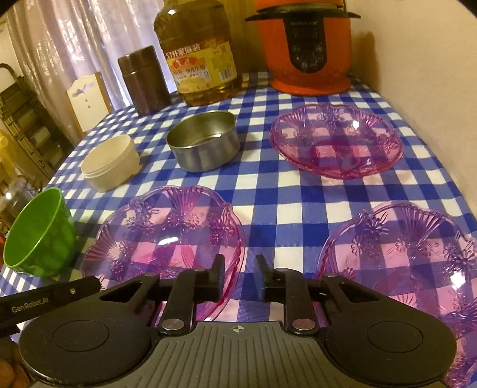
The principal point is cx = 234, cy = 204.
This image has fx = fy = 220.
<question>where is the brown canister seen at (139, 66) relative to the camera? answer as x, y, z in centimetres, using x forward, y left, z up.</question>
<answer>46.8, 26.2, 37.3</answer>
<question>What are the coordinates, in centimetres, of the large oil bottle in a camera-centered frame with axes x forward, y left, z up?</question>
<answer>36.0, 9.6, 37.6</answer>
